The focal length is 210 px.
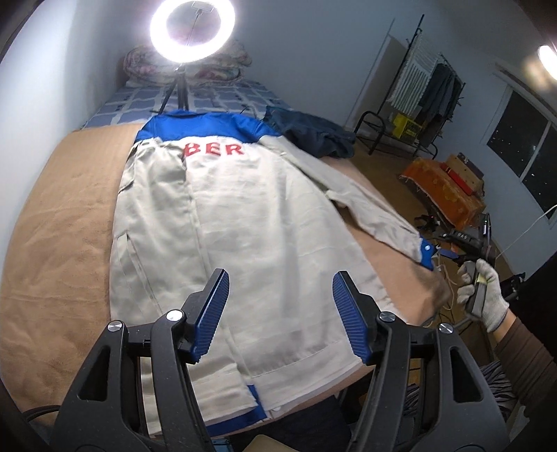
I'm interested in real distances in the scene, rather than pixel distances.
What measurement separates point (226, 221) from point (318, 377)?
10.75 inches

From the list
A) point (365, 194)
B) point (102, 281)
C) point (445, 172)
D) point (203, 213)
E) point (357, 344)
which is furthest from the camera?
point (445, 172)

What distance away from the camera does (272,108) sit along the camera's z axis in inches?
26.59

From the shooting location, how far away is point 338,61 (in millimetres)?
1653

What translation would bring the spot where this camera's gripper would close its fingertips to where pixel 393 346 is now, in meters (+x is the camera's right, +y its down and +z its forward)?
(0.040, 0.009, -0.073)

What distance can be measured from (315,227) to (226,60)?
1.06 m

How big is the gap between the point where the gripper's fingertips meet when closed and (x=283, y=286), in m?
0.18

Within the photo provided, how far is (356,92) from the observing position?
2016 mm

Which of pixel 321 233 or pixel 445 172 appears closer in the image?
pixel 321 233

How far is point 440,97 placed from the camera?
1.64 meters

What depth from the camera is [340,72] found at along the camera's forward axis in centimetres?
175.9

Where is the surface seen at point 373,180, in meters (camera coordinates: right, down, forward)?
(0.765, -0.316, 1.603)

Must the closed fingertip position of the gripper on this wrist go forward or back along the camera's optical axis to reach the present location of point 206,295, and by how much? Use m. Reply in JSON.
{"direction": "back", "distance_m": 0.040}

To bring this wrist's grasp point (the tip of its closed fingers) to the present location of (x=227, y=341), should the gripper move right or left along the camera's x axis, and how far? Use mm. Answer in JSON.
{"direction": "left", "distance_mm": 60}

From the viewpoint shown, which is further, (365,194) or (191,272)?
(365,194)

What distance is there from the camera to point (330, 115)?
216.4cm

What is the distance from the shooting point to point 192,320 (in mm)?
74

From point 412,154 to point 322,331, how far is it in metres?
3.51

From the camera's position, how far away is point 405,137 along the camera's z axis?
2.16 metres

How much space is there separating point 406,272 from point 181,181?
1.608ft

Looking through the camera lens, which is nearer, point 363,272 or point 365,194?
point 363,272

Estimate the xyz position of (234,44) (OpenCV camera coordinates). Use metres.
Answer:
(-0.245, -0.965, 0.870)

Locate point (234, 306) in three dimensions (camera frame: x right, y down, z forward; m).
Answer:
(-0.057, 0.110, 0.256)

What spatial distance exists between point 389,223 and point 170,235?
0.48 metres

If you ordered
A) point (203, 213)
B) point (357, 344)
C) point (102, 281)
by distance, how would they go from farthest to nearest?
point (203, 213) > point (102, 281) > point (357, 344)

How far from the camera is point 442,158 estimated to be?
2.71m

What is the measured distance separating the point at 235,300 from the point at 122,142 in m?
0.52
